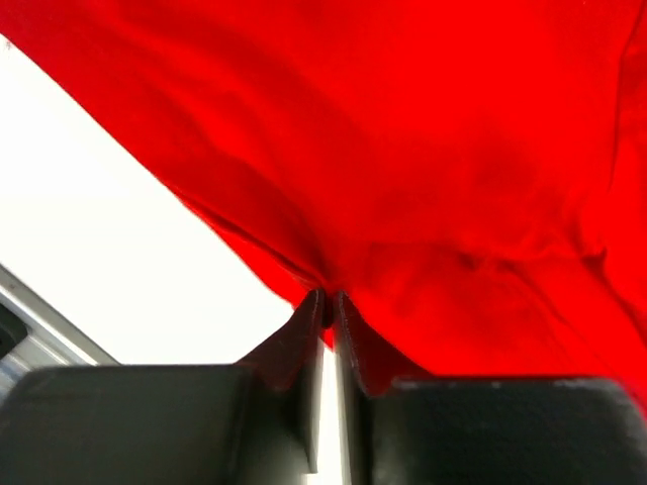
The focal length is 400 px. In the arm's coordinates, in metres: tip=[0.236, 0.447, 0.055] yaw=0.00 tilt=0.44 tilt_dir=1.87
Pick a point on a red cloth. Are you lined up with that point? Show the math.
Red cloth: at (435, 159)
Going straight down, the gripper lands at: (339, 256)
Gap right in the picture ≈ 0.037 m
Gap up in the picture ≈ 0.044 m
Picture right, in the arm's axes = (cos(yaw), sin(yaw)) = (cos(0.00), sin(0.00)) = (1.000, 0.000)
Picture up, in the arm's axes = (-sin(yaw), cos(yaw)) = (0.000, 1.000)
Move = gap right * picture right + gap up * picture up = 0.037 * (1.000, 0.000) + 0.044 * (0.000, 1.000) = (0.037, 0.044) m
Goal = tip + move = (0.236, 0.447) + (0.037, 0.044) = (0.273, 0.491) m
Length of the move = sqrt(0.037^2 + 0.044^2) = 0.057 m
Lined up (within 0.02 m)? 0.057 >= 0.02, so no
